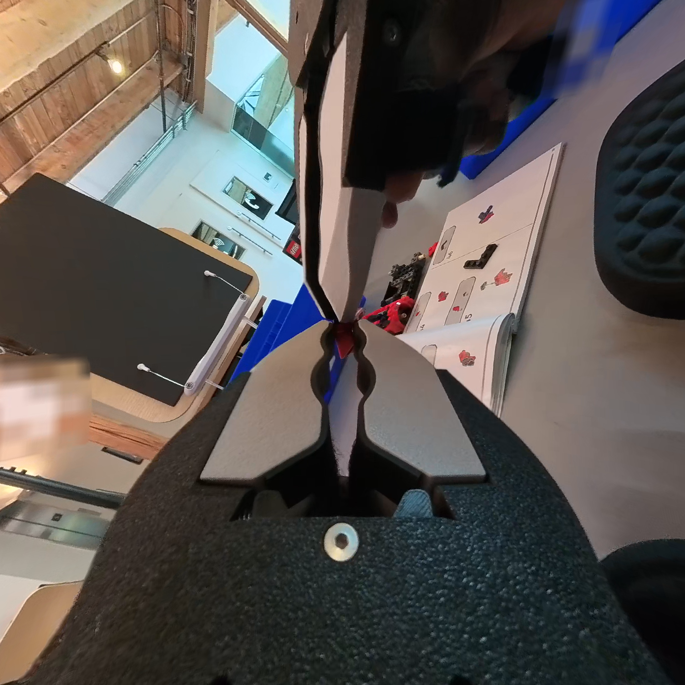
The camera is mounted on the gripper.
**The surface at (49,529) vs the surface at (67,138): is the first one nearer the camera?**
no

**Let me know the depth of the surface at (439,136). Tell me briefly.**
Somewhere near 0.09 m.

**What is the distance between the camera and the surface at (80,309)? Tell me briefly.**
Somewhere near 0.50 m.

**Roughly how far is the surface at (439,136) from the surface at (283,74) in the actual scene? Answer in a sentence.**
It's about 6.67 m.

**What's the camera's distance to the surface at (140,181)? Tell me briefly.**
Maybe 4.29 m.

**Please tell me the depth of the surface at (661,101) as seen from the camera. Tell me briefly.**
0.17 m from the camera.

